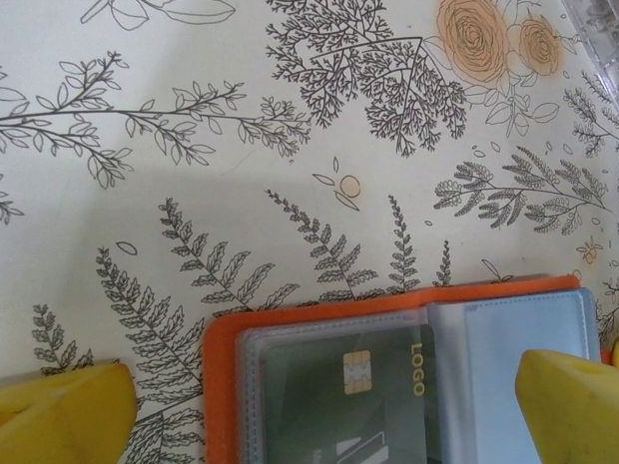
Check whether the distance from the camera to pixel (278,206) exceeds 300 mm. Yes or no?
No.
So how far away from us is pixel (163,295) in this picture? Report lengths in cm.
The camera is 10.0 cm from pixel (163,295).
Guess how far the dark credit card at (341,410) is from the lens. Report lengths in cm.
The camera is 10.9 cm from the dark credit card at (341,410).
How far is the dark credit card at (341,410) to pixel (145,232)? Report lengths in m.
Somewhere around 0.072 m.
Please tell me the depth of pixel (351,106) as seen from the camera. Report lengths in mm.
Somewhere near 129 mm.
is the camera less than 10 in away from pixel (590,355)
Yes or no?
Yes.
